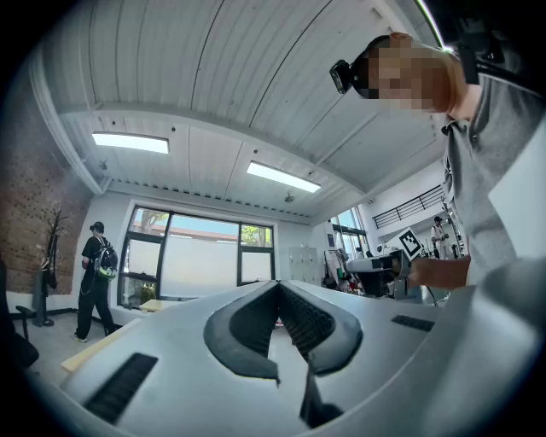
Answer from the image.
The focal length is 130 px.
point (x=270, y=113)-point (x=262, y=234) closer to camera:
point (x=270, y=113)
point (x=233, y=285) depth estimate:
268cm
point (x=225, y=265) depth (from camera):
279cm
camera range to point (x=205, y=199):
266cm
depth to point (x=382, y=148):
159cm
